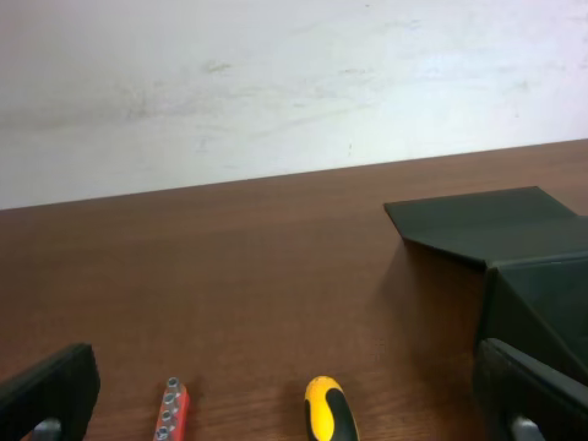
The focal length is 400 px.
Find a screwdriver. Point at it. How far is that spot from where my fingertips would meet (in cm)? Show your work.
Where the fingertips would meet: at (284, 362), depth ≈ 9.5 cm
Screwdriver: at (326, 391), depth ≈ 25.1 cm
Forward = object depth - fingertip depth = 25.1 - 9.5 = 15.6 cm
Right of the fingertips ≈ 2.5 cm
Down from the fingertips ≈ 7.4 cm
Total distance = √(forward² + right² + down²) = √(15.6² + 2.5² + 7.4²) = 17.4 cm
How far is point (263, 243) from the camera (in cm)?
47.1
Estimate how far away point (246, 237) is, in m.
0.488
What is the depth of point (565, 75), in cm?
60.2
